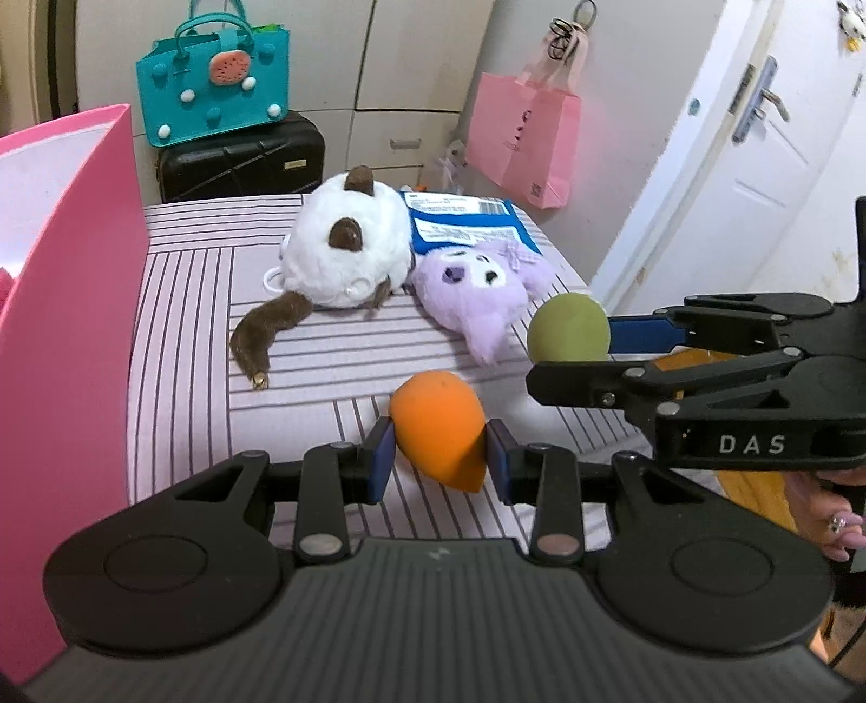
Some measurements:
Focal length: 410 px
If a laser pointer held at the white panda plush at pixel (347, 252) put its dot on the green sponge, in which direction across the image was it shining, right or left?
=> Right
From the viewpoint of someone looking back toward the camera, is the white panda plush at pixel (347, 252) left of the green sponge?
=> No
